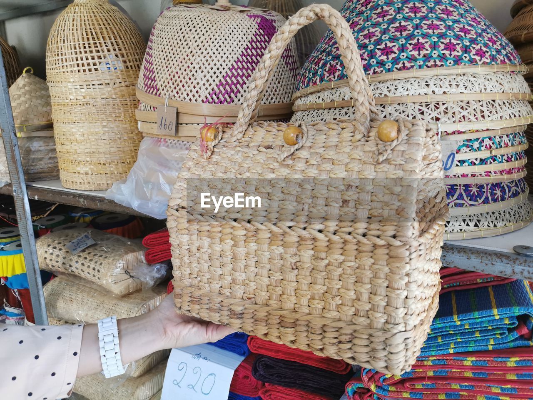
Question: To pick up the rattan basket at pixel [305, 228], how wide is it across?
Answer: ~0.33 m.

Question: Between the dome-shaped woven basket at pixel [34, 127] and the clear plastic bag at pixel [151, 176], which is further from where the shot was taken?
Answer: The dome-shaped woven basket.

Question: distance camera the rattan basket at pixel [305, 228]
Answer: ~0.61 m.

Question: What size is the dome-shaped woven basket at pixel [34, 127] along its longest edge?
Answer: ~0.24 m.

